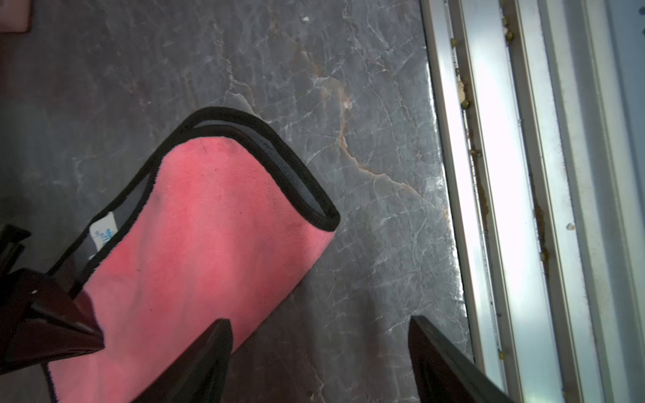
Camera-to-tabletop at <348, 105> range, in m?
0.158 metres

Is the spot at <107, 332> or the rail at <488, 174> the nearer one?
The rail at <488, 174>

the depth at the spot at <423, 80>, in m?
0.148 metres

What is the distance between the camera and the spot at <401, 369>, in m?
0.150 metres

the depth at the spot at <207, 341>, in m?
0.079 metres

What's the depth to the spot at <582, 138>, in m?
0.129 metres

